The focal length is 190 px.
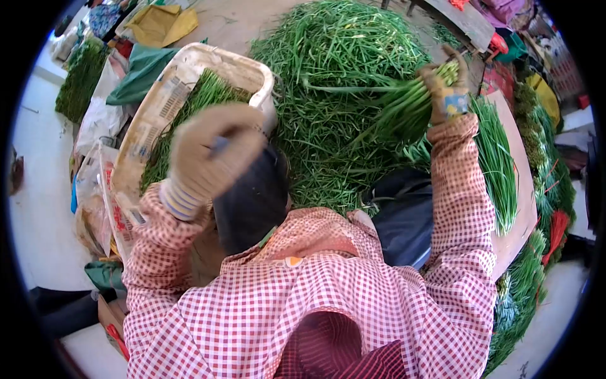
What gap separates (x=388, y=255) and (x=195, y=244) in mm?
866

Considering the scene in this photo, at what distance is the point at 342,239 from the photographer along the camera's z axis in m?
0.331

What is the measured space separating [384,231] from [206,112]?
395mm

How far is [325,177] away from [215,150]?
24.25 inches

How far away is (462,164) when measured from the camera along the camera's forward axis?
213 mm

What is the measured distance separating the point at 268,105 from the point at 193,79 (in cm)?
41.8

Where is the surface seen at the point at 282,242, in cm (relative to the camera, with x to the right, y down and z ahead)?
(-4.2, 10.7, 34.9)

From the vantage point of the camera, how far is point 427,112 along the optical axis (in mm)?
266

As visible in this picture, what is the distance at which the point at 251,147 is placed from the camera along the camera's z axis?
0.181 metres

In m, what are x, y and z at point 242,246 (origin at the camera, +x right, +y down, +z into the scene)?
(-0.128, 0.125, 0.365)

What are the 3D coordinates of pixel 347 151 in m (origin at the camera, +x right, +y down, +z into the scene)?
(0.164, -0.130, 0.733)

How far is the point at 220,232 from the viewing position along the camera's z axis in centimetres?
38.7

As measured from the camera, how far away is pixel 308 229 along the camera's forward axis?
0.361m

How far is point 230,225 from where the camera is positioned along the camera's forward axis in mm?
359

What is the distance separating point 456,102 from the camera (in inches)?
7.80

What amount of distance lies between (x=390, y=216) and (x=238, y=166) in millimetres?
376

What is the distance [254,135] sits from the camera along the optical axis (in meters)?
0.179

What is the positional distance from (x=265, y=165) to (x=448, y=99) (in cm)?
36.7
